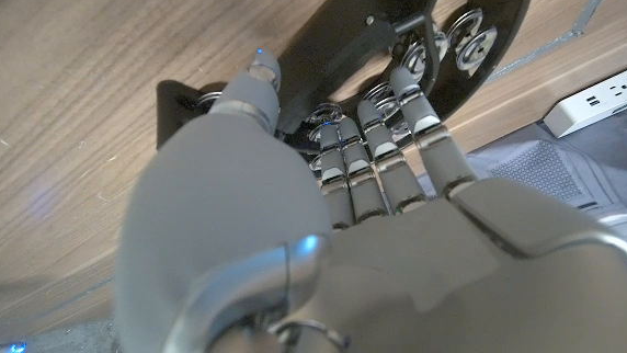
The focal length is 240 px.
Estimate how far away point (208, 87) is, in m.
0.170
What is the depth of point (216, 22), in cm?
13.6
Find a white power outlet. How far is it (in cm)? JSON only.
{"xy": [610, 104], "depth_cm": 40.3}
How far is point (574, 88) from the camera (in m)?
0.406
